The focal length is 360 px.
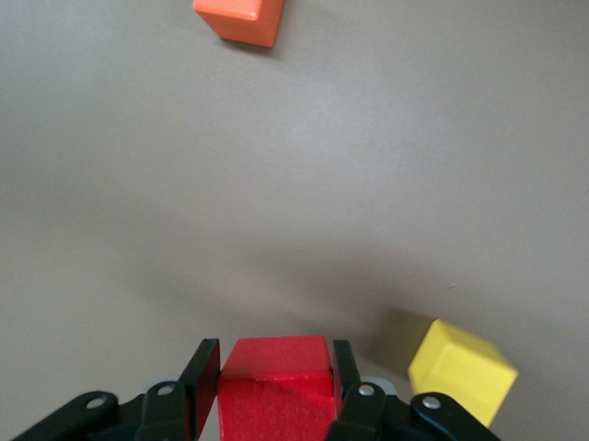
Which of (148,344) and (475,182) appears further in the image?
(148,344)

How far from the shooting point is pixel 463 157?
27.6cm

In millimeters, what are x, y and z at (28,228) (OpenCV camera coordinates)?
(-263, 4, 346)

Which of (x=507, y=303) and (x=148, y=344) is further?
(x=148, y=344)

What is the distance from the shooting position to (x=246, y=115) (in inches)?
11.83

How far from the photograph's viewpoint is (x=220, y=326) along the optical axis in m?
0.322

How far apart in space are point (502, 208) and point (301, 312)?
0.182m

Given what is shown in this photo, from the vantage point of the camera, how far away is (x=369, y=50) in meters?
0.280

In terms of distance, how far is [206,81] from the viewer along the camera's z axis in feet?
0.996

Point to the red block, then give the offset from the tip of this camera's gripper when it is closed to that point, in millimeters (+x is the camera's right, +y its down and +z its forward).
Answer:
(274, 387), offset (1, 4, -20)

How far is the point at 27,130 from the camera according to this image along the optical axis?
1.105ft

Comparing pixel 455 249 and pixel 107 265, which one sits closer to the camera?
pixel 455 249

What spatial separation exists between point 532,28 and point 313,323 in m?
0.284

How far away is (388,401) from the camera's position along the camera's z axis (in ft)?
0.375

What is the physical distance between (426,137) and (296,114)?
105 millimetres

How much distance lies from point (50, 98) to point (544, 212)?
43.7 centimetres

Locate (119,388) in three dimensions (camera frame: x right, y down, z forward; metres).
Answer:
(-0.174, 0.160, 0.345)

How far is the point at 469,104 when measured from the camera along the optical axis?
271 millimetres
